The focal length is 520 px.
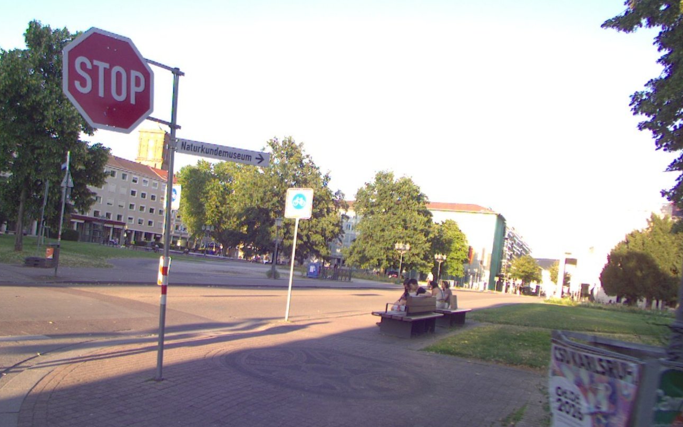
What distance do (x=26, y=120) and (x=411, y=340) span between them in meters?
20.0

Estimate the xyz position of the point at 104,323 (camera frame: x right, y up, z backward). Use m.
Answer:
(-4.18, -1.87, -8.64)

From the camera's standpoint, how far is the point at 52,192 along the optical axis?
64.6 ft

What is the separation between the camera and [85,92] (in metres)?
4.60

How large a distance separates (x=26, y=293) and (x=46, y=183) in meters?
11.2

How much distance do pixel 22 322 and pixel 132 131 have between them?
454 cm

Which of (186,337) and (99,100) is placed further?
(186,337)

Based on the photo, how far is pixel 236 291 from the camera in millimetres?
19002

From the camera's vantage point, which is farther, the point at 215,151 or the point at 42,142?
the point at 42,142

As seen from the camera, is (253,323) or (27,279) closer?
(253,323)

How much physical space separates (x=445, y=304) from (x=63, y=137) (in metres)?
15.5

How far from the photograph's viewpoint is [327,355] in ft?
25.9

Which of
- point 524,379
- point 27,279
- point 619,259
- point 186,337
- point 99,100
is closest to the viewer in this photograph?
point 99,100

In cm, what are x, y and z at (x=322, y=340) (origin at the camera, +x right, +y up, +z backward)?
(-35, -223, -932)

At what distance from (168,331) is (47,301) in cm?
284

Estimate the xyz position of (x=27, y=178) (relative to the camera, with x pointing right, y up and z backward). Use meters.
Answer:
(-13.05, 1.41, -20.48)

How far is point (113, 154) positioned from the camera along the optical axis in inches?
841

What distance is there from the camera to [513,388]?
7104 millimetres

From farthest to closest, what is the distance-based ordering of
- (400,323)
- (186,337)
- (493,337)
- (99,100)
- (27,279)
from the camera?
(27,279) → (493,337) → (400,323) → (186,337) → (99,100)

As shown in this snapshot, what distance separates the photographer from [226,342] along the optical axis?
7.93 metres

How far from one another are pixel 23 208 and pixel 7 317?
1515 cm

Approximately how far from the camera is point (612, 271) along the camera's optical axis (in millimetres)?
82523

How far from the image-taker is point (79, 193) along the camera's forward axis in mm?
20927
